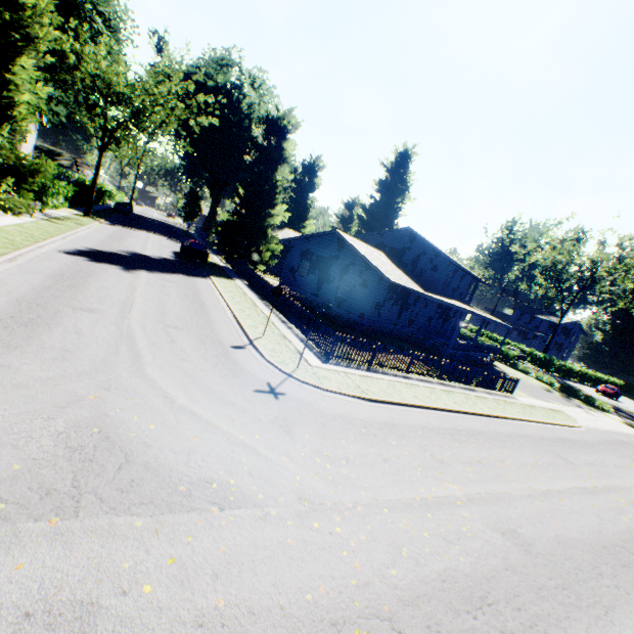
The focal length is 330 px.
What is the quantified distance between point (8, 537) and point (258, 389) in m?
6.03

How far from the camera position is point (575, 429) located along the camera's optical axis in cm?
1898

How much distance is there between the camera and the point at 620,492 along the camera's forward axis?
11.8m

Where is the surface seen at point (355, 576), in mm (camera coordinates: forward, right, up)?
(4736, 560, -3780)

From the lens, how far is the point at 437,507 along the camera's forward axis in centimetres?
701

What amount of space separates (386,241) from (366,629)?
34.0 meters

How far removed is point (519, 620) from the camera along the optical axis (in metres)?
5.01

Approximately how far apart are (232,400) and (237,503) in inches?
130

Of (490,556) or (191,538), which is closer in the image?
(191,538)

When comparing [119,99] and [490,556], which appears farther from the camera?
[119,99]

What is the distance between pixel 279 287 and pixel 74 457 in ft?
32.2

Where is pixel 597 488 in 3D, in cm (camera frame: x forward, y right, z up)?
(1140, 988, -602)

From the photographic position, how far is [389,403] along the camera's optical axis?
1219 centimetres

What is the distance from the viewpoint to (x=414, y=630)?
427 centimetres

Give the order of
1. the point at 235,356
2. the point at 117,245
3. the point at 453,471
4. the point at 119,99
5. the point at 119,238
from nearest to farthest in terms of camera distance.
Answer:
1. the point at 453,471
2. the point at 235,356
3. the point at 117,245
4. the point at 119,238
5. the point at 119,99

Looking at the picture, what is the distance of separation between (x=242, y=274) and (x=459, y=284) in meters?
22.2

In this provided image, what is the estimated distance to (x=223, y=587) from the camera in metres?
3.96

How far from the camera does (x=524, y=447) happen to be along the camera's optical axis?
42.0 feet

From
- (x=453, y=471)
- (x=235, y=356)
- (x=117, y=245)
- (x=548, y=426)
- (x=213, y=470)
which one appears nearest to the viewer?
(x=213, y=470)

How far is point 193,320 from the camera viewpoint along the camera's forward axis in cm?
1343

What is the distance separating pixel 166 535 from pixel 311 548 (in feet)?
6.88

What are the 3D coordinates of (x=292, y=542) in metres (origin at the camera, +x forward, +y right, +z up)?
(4.91, -0.36, -3.40)

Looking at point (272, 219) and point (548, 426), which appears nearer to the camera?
point (548, 426)
